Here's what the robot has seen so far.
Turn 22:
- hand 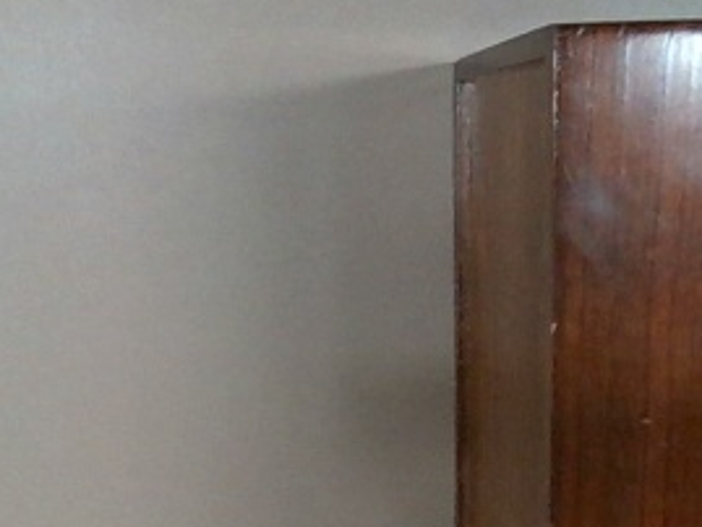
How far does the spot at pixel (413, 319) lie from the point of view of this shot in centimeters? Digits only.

60.7

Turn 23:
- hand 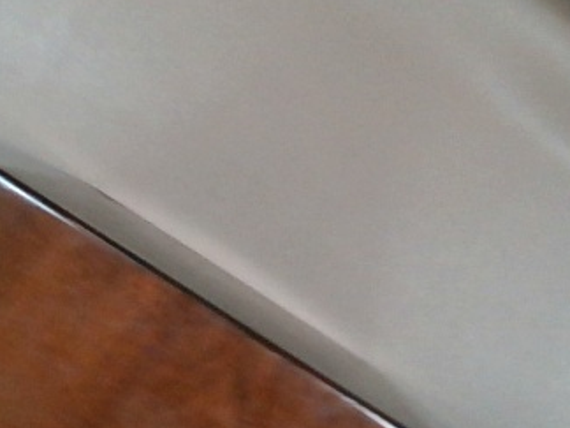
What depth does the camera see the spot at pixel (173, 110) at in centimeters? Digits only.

52.1

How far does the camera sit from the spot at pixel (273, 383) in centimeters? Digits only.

31.6

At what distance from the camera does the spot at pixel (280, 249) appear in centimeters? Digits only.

52.7

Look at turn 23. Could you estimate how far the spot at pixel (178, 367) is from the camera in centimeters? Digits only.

31.3

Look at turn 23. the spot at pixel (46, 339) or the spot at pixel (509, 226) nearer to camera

spot at pixel (46, 339)

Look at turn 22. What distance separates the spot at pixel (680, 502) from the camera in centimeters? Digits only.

40.9

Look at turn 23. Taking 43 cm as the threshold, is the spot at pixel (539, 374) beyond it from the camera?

Yes.

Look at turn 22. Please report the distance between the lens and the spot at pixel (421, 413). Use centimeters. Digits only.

61.5

